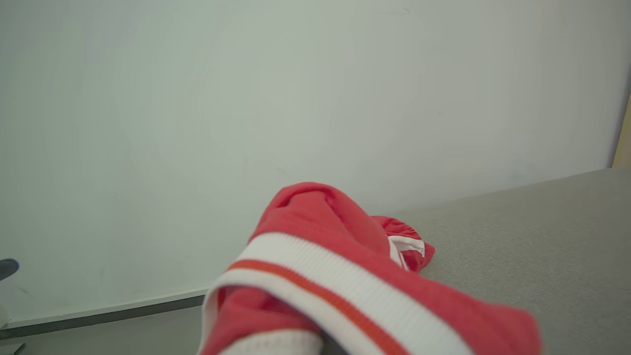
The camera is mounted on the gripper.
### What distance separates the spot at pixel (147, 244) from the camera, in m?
I'd say 0.748 m.

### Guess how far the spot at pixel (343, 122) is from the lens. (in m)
Approximately 0.720 m.

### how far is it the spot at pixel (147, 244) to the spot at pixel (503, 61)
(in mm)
Somewhere around 1254 mm.

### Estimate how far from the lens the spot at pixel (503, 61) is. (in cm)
72.1 cm from the camera.

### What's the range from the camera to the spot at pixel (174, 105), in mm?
Its depth is about 642 mm.

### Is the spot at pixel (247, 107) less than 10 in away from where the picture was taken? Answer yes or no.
no

